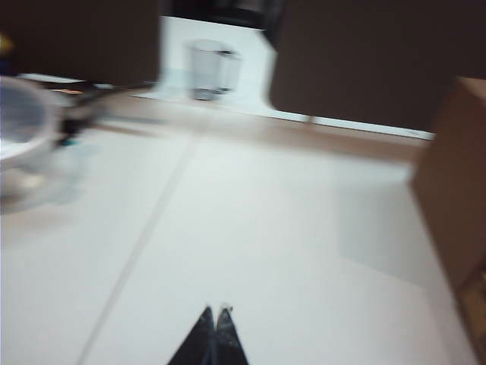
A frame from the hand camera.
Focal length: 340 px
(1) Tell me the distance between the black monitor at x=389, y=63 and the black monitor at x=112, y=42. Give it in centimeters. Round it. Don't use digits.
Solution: forty-eight centimetres
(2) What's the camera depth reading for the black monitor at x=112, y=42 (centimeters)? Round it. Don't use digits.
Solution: sixty centimetres
